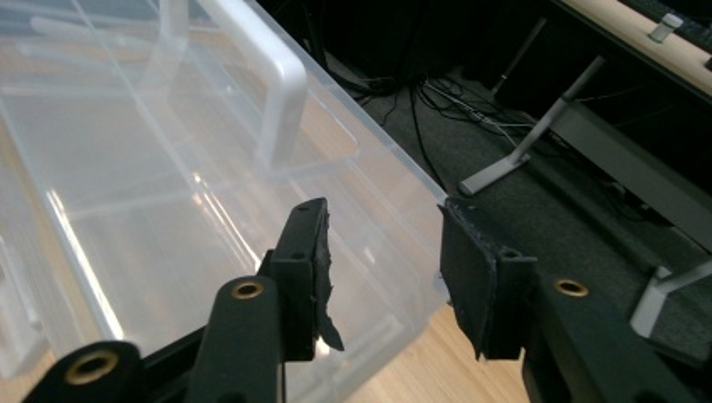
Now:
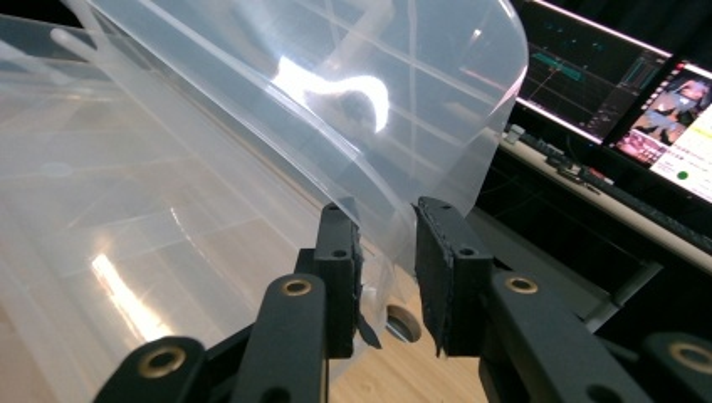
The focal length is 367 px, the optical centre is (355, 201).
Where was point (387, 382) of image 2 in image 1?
[430, 349]
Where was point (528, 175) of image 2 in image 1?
[667, 91]
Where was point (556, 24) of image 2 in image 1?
out of view
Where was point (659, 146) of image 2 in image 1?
out of view
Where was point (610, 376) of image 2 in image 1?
on the gripper
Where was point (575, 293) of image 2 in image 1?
[707, 223]
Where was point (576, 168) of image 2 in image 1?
out of view
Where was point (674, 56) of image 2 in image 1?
out of view
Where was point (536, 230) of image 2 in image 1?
[673, 144]
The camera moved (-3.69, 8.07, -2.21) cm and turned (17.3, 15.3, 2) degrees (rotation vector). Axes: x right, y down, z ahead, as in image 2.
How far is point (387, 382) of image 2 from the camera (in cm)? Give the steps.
Match in image 1: (430, 349)
Lens distortion: small
With the camera's turn undone = (430, 349) rotated by (-17.3, -15.3, -2) degrees = (343, 494)
Parallax in y = 494 - 382 = 112 px
Pixels from centre = 494 - 201 = 293 px
Depth = (focal length × move down - pixels from centre × move ahead) / parallax = (367 × 8.07 - 293 × (-2.21)) / 112 = (2961.69 - (-647.53)) / 112 = 3609.22 / 112 = 32.2 cm
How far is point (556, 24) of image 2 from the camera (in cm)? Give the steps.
Match in image 1: out of view, so can't triangulate
Depth by eye ≈ 136.6 cm
